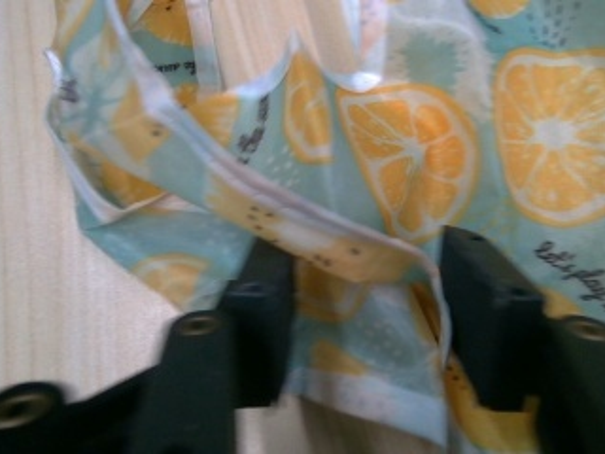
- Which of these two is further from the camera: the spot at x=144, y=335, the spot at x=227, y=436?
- The spot at x=144, y=335.
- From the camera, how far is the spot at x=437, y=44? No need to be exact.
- 13 centimetres.
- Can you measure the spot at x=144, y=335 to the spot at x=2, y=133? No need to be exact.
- 8 centimetres.
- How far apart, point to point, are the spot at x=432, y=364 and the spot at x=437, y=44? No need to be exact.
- 10 centimetres.
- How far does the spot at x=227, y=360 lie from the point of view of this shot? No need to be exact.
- 6 centimetres.
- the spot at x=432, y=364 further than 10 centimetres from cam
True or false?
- False.
